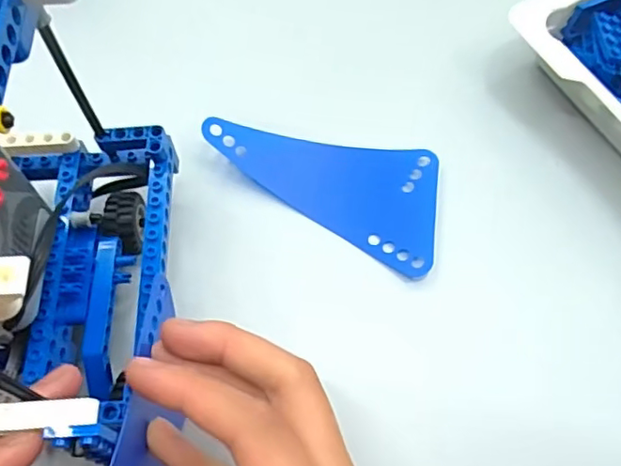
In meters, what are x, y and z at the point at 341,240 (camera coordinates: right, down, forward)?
(0.015, 0.004, 0.287)

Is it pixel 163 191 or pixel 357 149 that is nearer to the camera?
pixel 163 191

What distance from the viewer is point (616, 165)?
0.294m

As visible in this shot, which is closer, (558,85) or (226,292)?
(226,292)

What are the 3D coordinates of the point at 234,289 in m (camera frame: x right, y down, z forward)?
(-0.036, 0.027, 0.275)

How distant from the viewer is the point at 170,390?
181 millimetres

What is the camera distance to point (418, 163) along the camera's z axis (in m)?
0.295

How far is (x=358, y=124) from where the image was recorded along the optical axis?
1.007ft

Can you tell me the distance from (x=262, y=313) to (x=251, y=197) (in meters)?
0.060

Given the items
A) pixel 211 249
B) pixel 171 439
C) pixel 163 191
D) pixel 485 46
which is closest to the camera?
pixel 171 439

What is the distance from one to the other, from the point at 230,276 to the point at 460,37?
18.3 centimetres

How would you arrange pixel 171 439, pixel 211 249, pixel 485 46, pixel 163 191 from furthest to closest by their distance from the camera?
pixel 485 46, pixel 211 249, pixel 163 191, pixel 171 439

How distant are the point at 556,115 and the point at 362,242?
124mm

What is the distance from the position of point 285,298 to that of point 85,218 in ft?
0.311

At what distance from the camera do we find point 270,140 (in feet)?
0.979

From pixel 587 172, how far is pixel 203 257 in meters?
0.196

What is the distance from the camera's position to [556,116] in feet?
1.001

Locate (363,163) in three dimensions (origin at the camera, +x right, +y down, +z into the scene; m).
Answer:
(0.027, -0.036, 0.298)

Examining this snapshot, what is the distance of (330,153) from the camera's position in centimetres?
30.1

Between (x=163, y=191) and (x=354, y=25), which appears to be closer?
(x=163, y=191)

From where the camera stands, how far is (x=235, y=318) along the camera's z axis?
27.1cm

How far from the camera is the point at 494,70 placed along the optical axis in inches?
12.38

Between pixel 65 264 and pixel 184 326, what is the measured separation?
6.7cm
